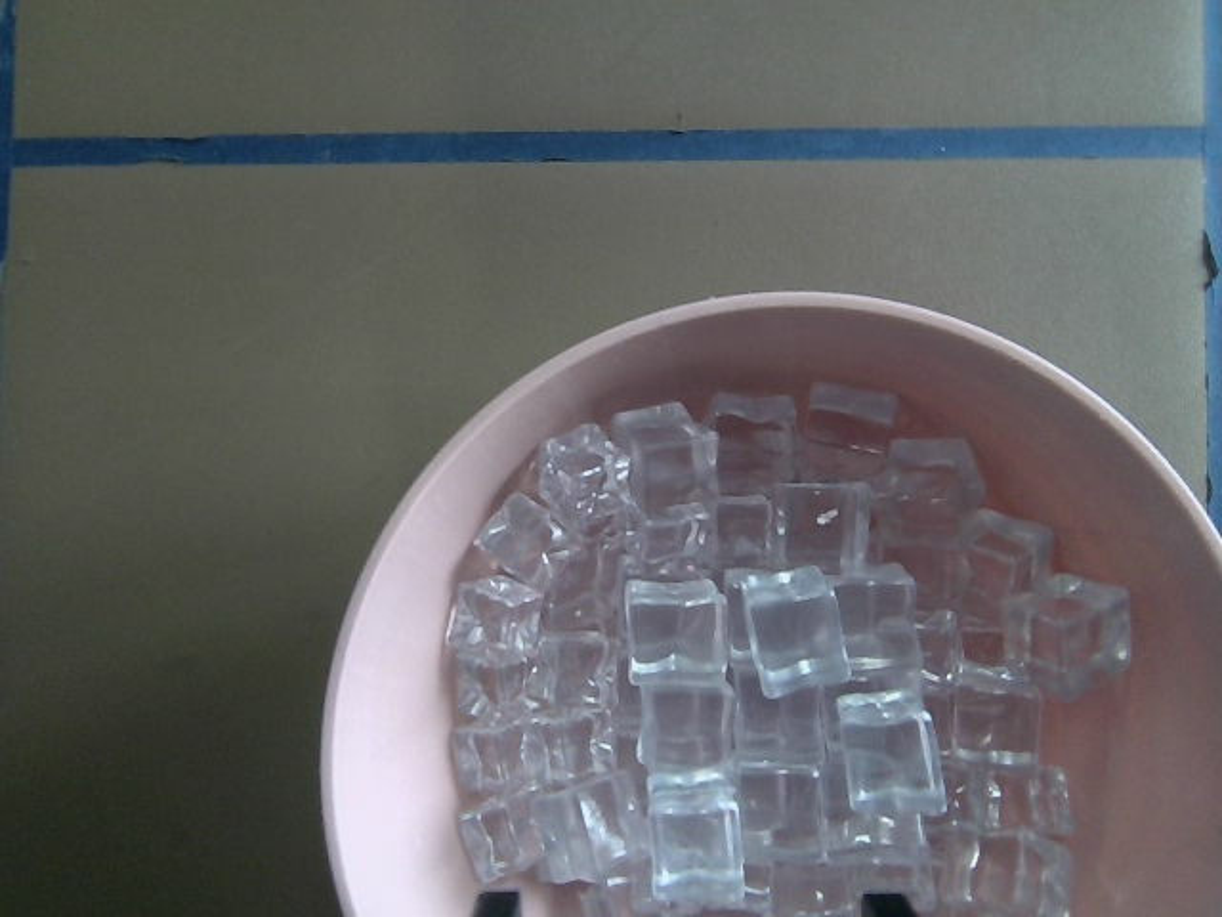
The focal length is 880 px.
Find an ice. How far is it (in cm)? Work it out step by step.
Location: (1066, 629)
Opposite edges: (1067, 574), (1067, 698)
Span in the image = 698 − 574 = 124 px
Physical span ≈ 3.2 cm
Depth = focal length × physical span / span in the image = 880 × 3.2 / 124 = 22.7 cm
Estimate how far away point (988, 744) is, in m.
0.229
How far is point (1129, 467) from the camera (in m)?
0.190
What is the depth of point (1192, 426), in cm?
28.1
